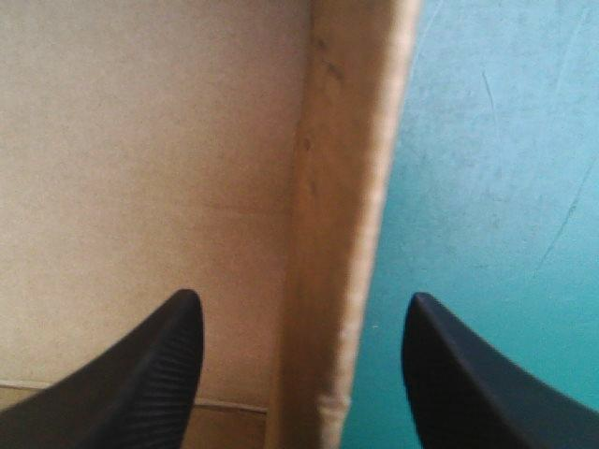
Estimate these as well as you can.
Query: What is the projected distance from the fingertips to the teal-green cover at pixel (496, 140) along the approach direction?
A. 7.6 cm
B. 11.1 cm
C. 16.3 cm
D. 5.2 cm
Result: D
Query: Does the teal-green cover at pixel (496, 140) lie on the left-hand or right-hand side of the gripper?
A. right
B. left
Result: A
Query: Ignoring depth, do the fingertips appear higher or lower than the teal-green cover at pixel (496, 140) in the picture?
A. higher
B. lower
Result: B
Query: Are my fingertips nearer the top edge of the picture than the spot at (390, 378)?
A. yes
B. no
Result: A
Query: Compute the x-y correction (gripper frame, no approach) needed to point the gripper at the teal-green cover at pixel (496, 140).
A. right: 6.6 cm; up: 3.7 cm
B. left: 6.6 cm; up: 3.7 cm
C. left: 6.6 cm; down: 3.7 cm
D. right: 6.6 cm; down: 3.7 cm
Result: A
